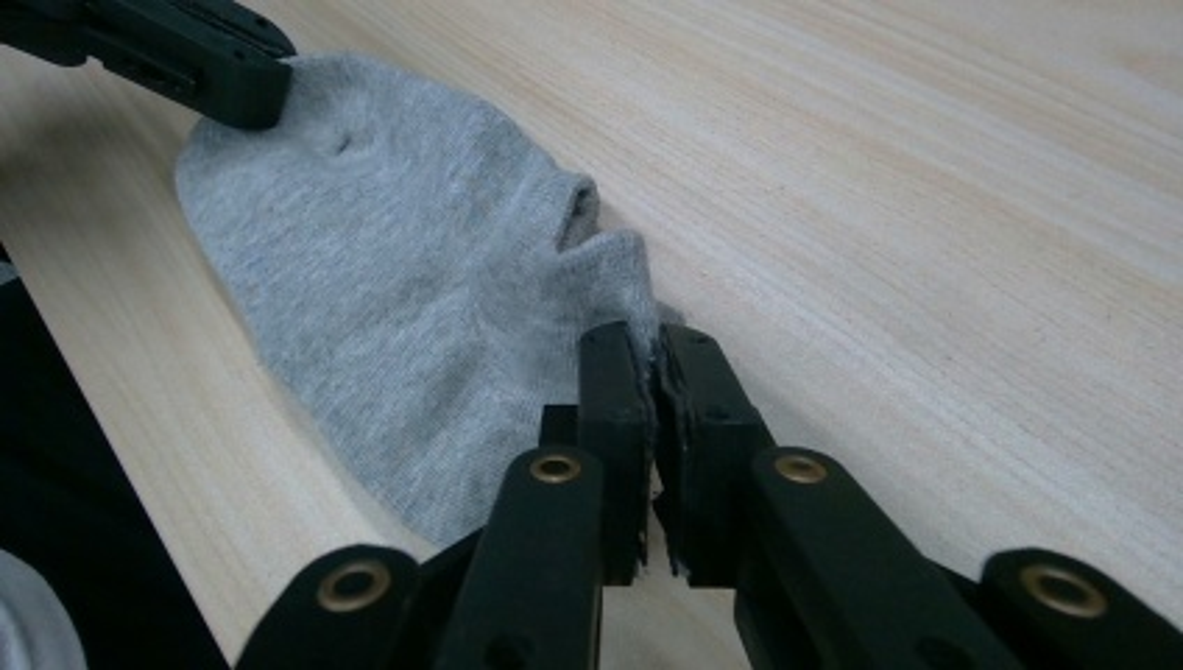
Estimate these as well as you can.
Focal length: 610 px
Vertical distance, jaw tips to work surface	0.9 inches
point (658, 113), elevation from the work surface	0.0 inches
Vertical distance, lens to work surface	5.0 inches
